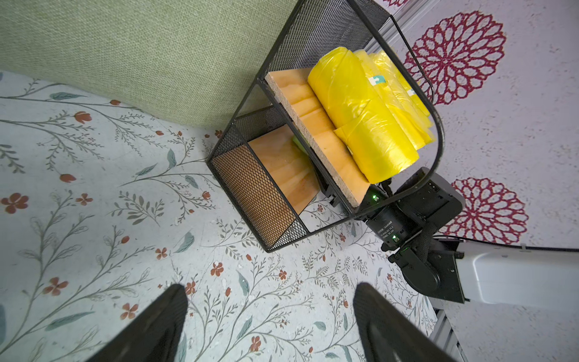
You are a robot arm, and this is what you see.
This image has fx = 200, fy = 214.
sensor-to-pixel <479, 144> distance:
49 centimetres
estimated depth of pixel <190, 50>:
20 centimetres
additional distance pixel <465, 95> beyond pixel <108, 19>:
35 centimetres
